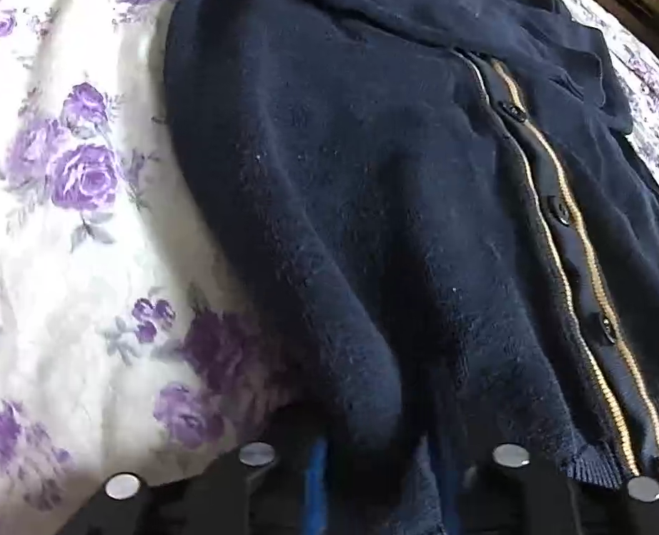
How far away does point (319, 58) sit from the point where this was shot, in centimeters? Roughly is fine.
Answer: Approximately 15 cm.
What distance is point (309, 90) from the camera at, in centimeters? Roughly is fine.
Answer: Point (309, 90) sits about 14 cm away.
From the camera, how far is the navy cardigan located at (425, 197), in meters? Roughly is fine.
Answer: Close to 0.13 m.
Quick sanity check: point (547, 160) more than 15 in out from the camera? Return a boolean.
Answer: False
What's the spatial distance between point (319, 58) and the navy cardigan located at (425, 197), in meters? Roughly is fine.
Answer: Straight line: 0.07 m.
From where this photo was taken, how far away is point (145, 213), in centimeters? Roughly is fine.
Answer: 11 cm or so.
